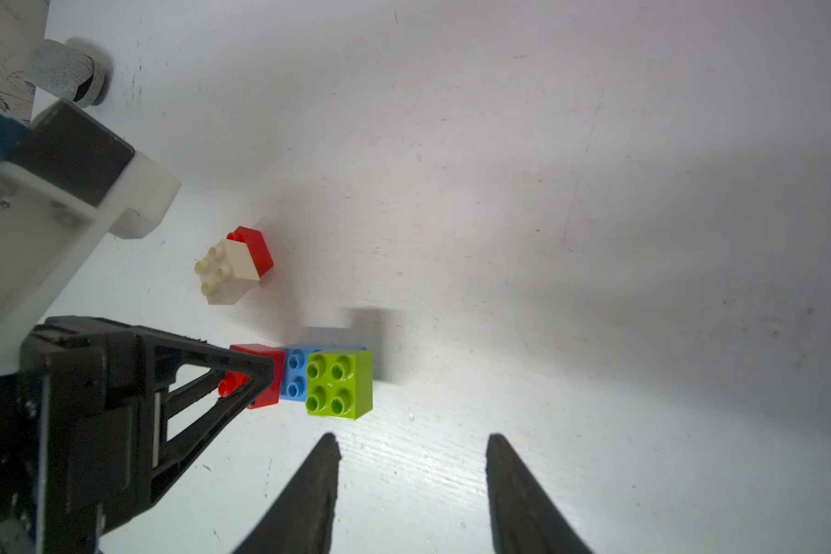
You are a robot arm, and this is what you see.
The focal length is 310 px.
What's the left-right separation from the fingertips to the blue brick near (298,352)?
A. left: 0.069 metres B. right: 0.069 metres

A.

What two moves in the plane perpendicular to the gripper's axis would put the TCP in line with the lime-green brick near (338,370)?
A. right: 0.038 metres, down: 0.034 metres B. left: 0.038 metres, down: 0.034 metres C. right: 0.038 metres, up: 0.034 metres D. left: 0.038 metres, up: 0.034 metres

B.

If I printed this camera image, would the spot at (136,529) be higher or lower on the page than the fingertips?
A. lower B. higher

A.

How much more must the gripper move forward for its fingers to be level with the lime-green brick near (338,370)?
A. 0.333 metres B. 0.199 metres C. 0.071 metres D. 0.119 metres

C.

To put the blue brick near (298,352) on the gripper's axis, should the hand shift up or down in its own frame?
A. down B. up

A.

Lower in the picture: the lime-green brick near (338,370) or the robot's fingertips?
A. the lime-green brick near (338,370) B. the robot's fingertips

B.

